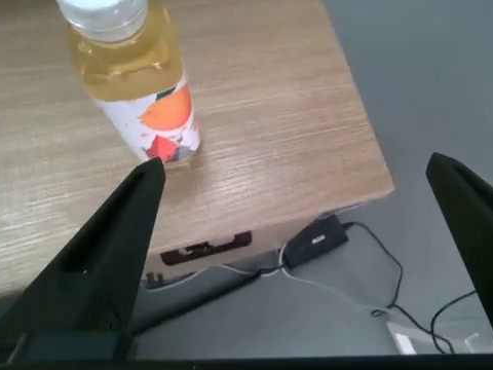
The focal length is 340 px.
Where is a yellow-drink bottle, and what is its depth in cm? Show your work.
Pixel: (130, 83)
Endpoints: (86, 89), (183, 63)
Size in pixels = sqrt((183 - 86)^2 + (89 - 63)^2) = 100 px
Actual size: about 5.8 cm
Depth = focal length * actual size / size in pixels = 340 * 5.8 / 100 = 19.7 cm
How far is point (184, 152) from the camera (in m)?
0.299
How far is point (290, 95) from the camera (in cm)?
36.8
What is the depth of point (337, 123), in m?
0.367
